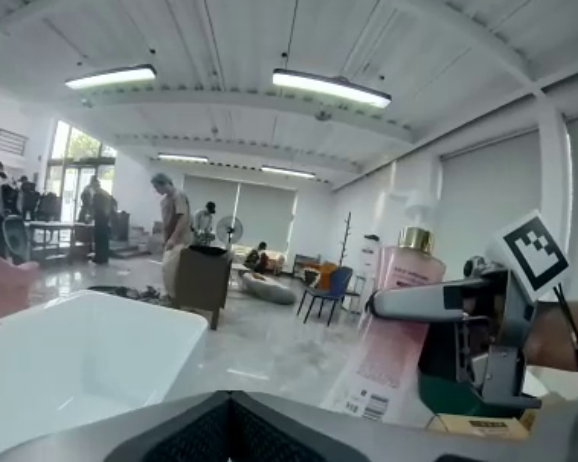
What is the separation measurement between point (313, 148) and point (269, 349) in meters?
3.995

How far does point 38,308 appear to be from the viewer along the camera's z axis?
570 mm

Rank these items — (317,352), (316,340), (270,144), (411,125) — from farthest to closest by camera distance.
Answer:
(270,144) → (411,125) → (316,340) → (317,352)

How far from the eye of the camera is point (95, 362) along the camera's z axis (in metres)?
0.765

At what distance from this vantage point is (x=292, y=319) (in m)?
2.977

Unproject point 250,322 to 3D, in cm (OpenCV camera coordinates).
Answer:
(-42.3, 107.9, 254.9)

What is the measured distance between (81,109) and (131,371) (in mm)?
4053

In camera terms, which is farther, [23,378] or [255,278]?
[255,278]

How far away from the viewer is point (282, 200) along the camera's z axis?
5.543 metres

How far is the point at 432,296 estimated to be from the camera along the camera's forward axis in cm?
17.6

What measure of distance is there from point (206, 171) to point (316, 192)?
2.654 metres

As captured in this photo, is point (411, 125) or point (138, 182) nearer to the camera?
point (411, 125)

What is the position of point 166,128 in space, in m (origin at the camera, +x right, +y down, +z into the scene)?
(-2.357, -2.208, 4.206)

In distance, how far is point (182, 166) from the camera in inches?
200.98

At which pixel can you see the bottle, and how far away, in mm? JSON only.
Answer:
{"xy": [403, 327], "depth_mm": 196}

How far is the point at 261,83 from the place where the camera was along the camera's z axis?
2.778 meters

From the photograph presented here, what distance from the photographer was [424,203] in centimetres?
331.1

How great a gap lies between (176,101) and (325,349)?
368.7 cm
